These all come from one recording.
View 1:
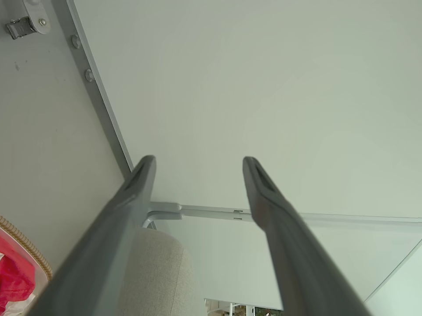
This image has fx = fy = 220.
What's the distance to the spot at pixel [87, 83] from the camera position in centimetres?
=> 65.1
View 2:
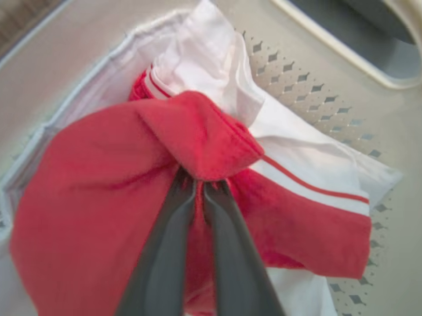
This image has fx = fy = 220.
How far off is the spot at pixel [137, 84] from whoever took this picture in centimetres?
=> 14.3
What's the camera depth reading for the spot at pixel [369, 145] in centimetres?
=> 16.2
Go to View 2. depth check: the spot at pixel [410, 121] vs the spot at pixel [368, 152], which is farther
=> spot at pixel [368, 152]
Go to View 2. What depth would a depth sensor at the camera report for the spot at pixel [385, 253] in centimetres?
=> 14.7
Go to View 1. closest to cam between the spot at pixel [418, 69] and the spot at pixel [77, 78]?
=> spot at pixel [418, 69]
